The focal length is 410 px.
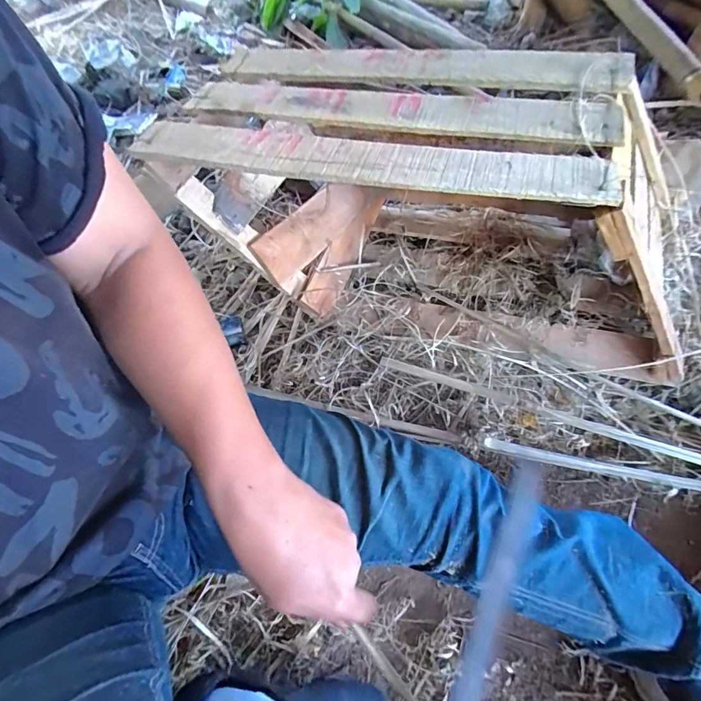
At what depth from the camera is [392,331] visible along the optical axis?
0.71m

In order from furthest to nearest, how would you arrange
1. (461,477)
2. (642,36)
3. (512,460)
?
(642,36) > (512,460) > (461,477)

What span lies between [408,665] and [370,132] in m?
0.70

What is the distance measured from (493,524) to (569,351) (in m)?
0.37

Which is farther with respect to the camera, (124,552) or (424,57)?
(424,57)

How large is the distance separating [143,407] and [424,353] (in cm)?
46.8

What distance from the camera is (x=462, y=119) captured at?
0.54 meters

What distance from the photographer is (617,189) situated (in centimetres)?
43.2

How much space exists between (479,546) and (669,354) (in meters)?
0.41

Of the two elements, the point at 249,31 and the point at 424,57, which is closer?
the point at 424,57

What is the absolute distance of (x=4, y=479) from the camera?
9.53 inches

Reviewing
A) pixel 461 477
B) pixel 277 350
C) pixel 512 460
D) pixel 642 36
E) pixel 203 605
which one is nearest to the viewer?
pixel 461 477

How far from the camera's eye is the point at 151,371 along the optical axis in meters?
0.29

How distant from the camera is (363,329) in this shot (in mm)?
730

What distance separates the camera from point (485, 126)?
0.53m

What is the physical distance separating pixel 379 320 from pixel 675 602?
553 millimetres

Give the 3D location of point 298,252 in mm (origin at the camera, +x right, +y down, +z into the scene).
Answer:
(-87, -166, 714)

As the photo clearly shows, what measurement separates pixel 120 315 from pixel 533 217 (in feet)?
2.54

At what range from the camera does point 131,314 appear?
0.983 ft

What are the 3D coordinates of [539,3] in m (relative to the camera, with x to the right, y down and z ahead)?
(0.605, -1.102, 1.315)

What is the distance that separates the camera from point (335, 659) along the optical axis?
0.53 m

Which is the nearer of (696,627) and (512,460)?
(696,627)

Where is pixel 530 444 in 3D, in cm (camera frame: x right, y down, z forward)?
(29.2, 15.2, 64.8)
